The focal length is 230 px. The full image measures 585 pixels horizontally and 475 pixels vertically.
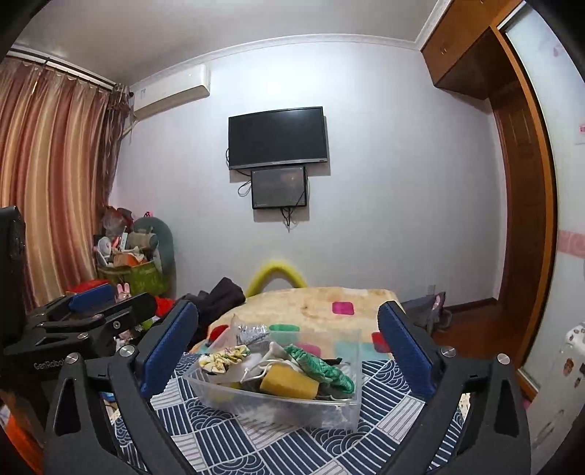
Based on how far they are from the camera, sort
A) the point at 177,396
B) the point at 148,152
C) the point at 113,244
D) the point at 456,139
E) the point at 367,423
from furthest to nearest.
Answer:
the point at 148,152 → the point at 113,244 → the point at 456,139 → the point at 177,396 → the point at 367,423

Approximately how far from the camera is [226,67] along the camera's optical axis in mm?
1495

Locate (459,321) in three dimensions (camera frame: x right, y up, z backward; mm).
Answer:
(1439, -656, -1395)

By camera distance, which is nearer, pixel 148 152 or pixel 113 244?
pixel 113 244

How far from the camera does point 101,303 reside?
0.568 feet

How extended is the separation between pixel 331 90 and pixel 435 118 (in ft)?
2.913

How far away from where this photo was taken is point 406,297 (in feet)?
5.256

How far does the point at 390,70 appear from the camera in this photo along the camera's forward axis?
1328 millimetres

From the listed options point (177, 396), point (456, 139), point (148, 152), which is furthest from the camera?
point (148, 152)

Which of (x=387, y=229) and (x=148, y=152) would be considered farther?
(x=148, y=152)

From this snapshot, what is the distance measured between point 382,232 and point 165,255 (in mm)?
1693

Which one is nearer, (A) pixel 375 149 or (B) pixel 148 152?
(A) pixel 375 149

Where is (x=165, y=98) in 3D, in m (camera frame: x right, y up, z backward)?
(-1.063, 1.271, -1.470)

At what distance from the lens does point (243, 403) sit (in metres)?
0.247

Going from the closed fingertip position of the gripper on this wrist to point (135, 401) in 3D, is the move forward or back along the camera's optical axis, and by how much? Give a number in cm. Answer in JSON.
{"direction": "back", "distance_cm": 8.1}

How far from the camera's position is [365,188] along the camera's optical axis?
4.997ft

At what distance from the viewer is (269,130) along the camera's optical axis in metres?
1.484

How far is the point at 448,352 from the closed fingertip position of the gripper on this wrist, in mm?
91

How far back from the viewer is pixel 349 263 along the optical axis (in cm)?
161.8

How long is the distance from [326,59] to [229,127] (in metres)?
1.001

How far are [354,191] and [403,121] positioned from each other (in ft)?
2.379

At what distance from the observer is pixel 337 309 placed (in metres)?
0.823

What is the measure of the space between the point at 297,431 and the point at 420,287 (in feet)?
5.654

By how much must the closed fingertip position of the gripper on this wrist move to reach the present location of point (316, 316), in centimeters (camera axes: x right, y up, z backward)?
(10.5, -22.4, -64.0)

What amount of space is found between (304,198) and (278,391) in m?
1.393

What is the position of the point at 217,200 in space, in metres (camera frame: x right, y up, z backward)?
(-0.531, 0.330, -1.676)

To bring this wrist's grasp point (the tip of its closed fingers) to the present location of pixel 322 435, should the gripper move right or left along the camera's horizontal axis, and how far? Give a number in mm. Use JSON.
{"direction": "right", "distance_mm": 46}
